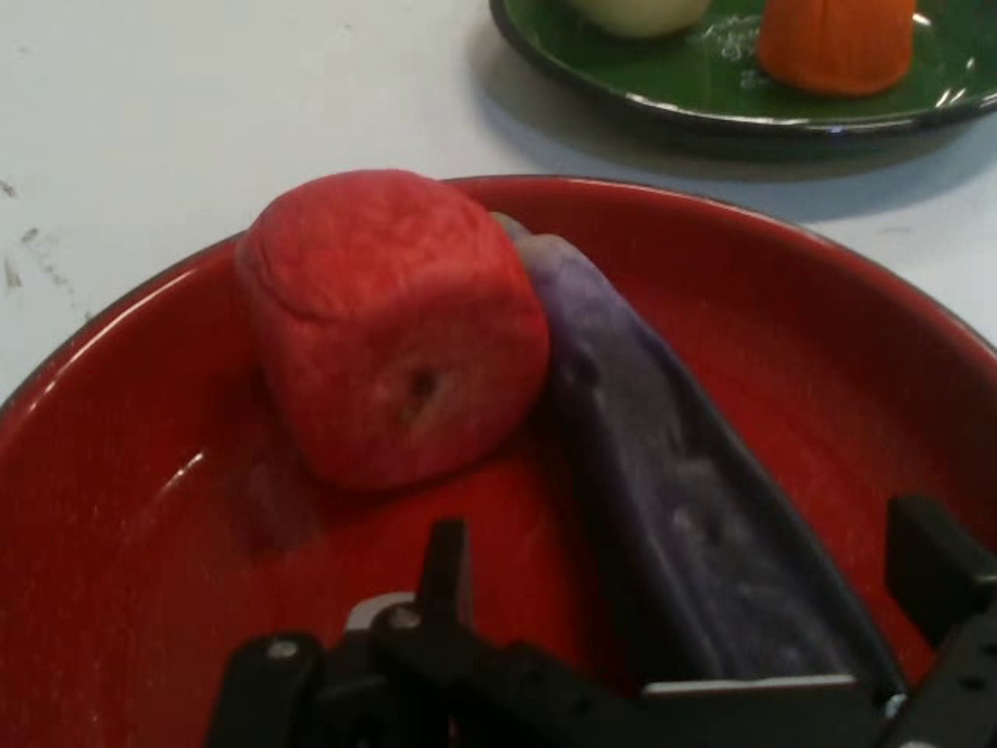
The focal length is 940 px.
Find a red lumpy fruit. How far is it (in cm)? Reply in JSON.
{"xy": [399, 326], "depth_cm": 20.5}
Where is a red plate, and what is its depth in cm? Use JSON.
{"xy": [167, 533], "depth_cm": 22.7}
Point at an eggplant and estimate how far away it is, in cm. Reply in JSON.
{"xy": [728, 591], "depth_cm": 18.0}
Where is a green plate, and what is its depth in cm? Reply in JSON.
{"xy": [697, 84], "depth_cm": 38.2}
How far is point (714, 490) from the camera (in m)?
0.20
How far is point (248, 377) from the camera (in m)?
0.26
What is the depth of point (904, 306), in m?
0.24
